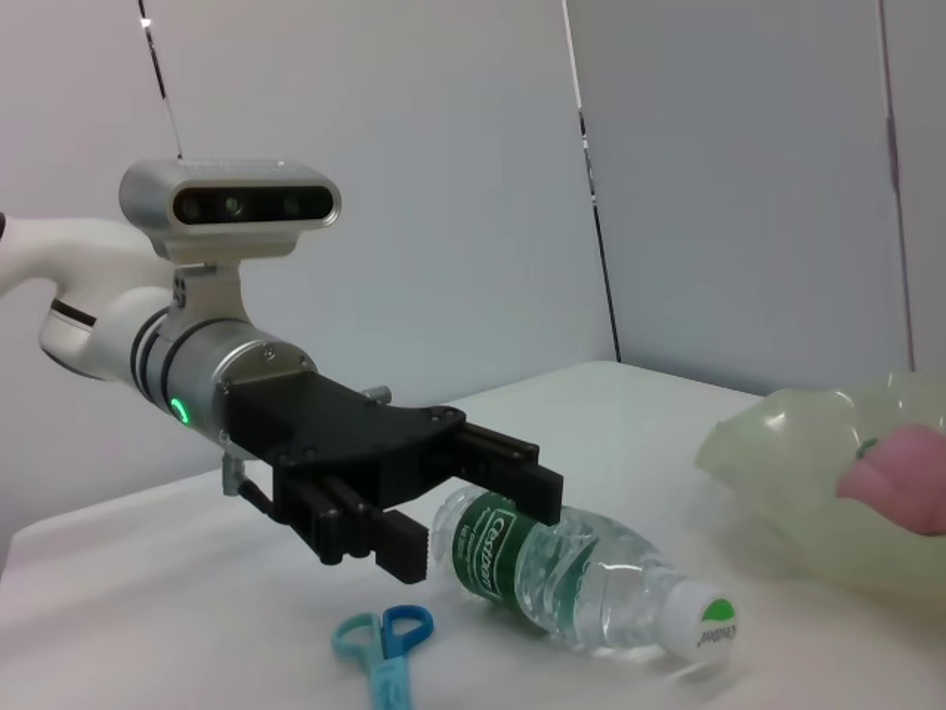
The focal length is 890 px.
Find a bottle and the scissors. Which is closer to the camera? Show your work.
Bottle: pixel (578, 570), depth ~ 41.1 cm
Scissors: pixel (386, 644), depth ~ 45.8 cm
Comparison: 41.1 < 45.8
Answer: bottle
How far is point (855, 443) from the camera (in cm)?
54.7
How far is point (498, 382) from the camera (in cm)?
96.9
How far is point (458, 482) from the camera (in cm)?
68.6
